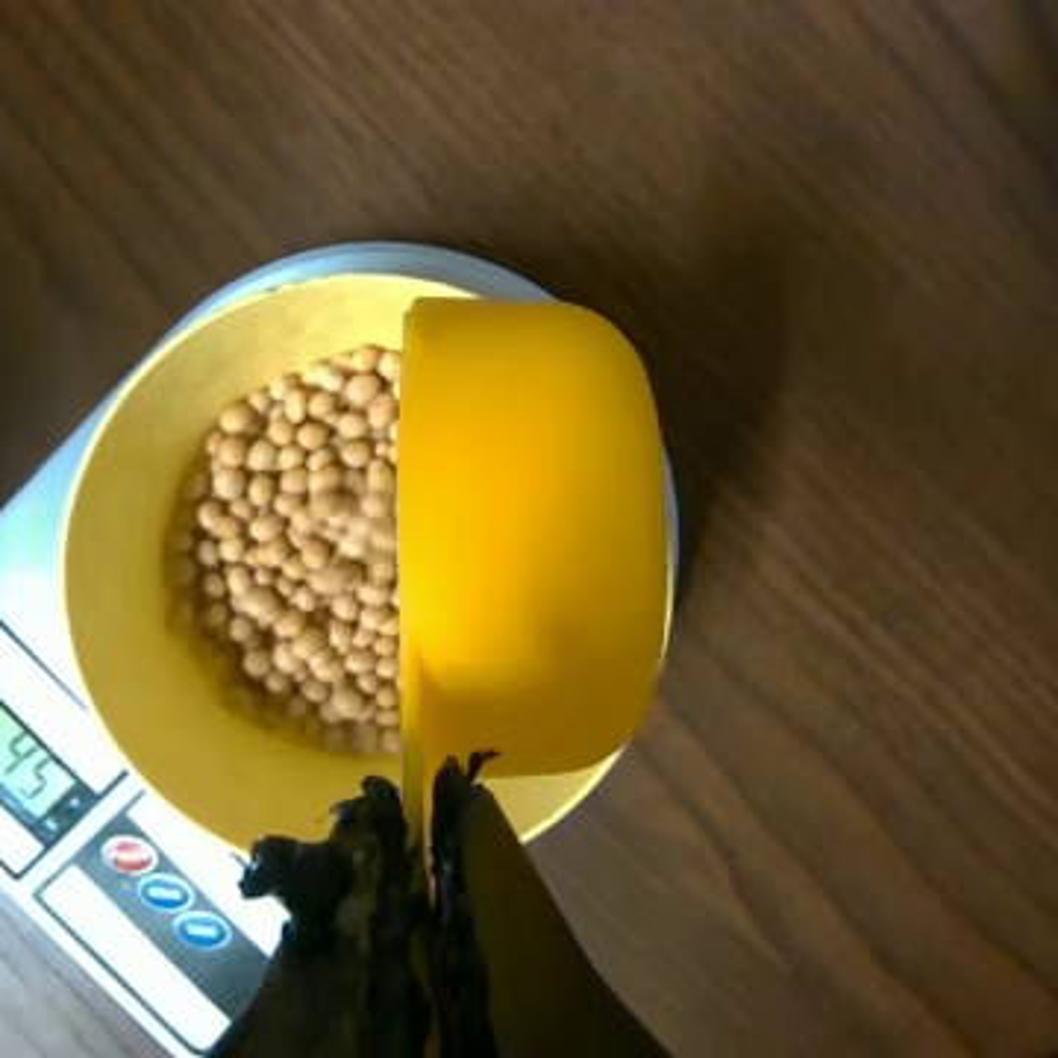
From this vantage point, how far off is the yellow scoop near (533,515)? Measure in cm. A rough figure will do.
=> 11 centimetres
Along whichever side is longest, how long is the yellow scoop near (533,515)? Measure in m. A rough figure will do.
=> 0.06 metres
